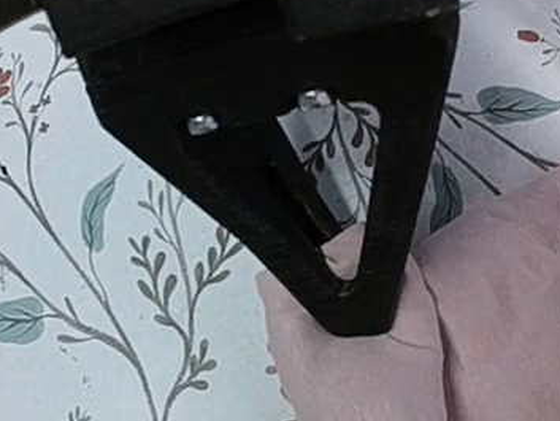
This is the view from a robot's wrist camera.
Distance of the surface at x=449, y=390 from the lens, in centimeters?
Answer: 12.4 centimeters
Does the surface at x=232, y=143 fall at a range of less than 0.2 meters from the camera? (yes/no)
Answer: yes
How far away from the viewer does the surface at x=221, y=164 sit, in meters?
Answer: 0.105 meters
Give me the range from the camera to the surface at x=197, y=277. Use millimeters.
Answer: 152 millimeters
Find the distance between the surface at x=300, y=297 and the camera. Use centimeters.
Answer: 12.0 centimeters
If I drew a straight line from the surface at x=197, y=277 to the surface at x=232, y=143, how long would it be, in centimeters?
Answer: 5.6 centimeters
